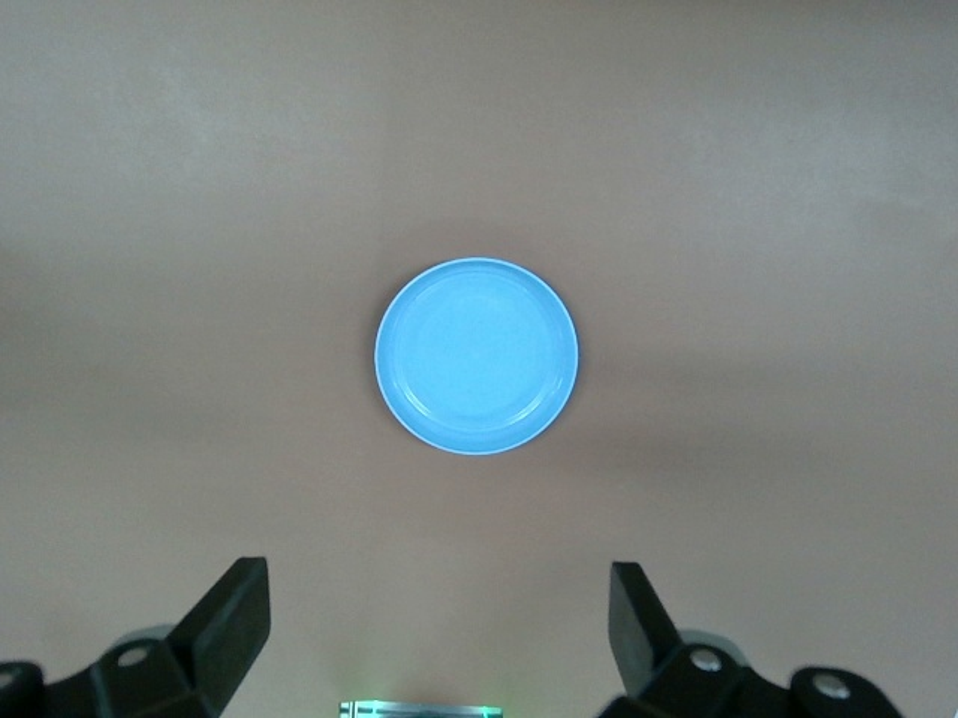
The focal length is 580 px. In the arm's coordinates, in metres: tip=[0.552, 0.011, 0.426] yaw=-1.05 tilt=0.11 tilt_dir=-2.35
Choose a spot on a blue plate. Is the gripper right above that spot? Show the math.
Blue plate: pixel (476, 347)
Going straight down, the gripper lands at: (454, 328)
Gap right in the image ≈ 0.022 m
Gap up in the image ≈ -0.021 m
Image right, in the arm's axes = (cos(yaw), sin(yaw)) = (cos(-1.05), sin(-1.05)) = (0.498, -0.867)
Image up, in the arm's axes = (-sin(yaw), cos(yaw)) = (0.867, 0.498)
Move = gap right × image right + gap up × image up = 0.022 × (0.498, -0.867) + (-0.021) × (0.867, 0.498) = (-0.007, -0.030) m
Goal = tip + move = (0.552, 0.011) + (-0.007, -0.030) = (0.545, -0.019) m
Length of the move = √((-0.007)² + (-0.030)²) = 0.031 m
Lined up (within 0.02 m)? 0.031 ≥ 0.02, so no
